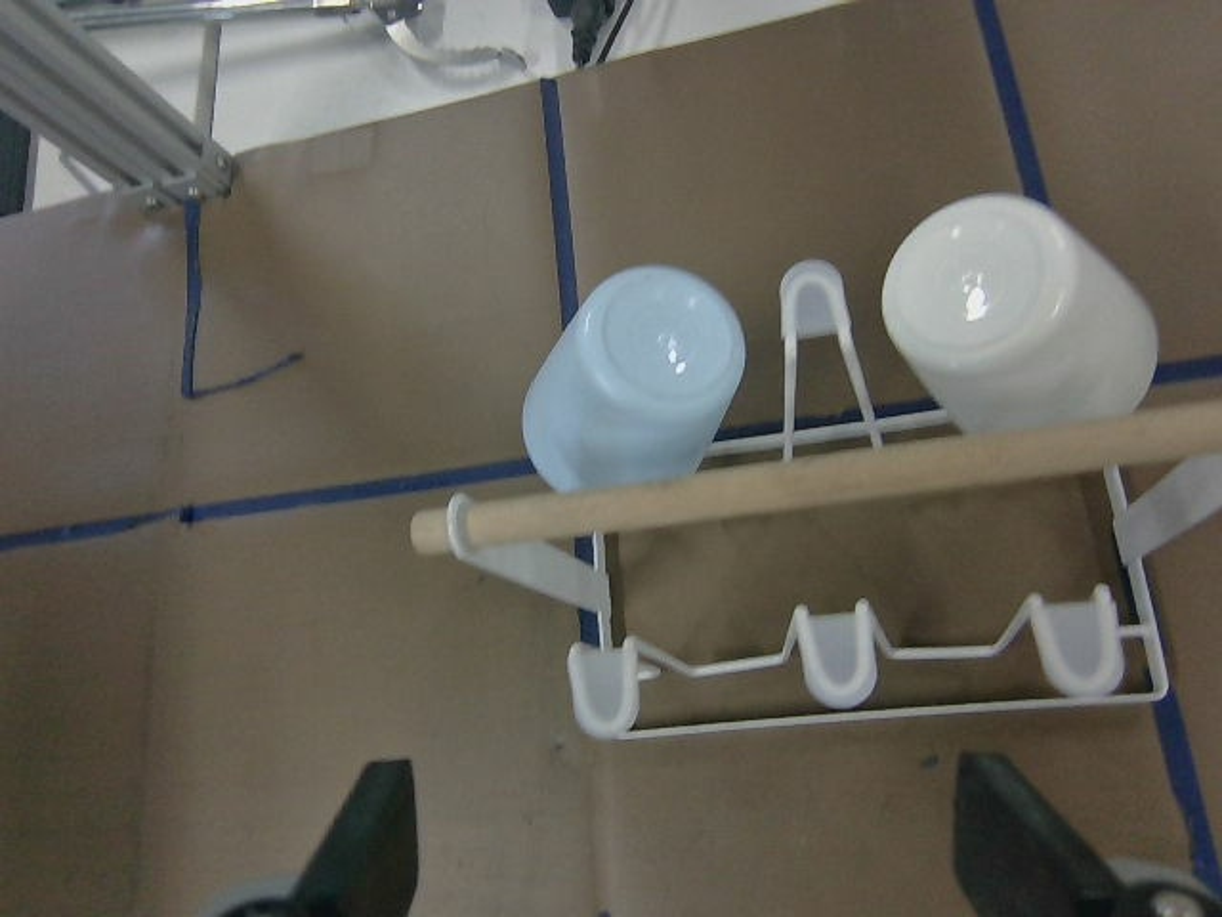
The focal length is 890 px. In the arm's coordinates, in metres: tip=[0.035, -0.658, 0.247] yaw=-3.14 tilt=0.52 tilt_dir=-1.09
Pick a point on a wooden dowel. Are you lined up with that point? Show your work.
Wooden dowel: pixel (821, 490)
Going straight down, the gripper lands at: (797, 775)
Gap right in the picture ≈ 0.028 m
Gap up in the picture ≈ 0.073 m
Picture right, in the arm's axes = (cos(yaw), sin(yaw)) = (cos(-3.14), sin(-3.14)) = (-1.000, -0.002)
Picture up, in the arm's axes = (-sin(yaw), cos(yaw)) = (0.002, -1.000)
Move = gap right * picture right + gap up * picture up = 0.028 * (-1.000, -0.002) + 0.073 * (0.002, -1.000) = (-0.028, -0.073) m
Target = tip + move = (0.035, -0.658) + (-0.028, -0.073) = (0.007, -0.731) m
Distance to move = sqrt((-0.028)^2 + (-0.073)^2) = 0.078 m
Lined up (within 0.02 m)? 0.078 >= 0.02, so no
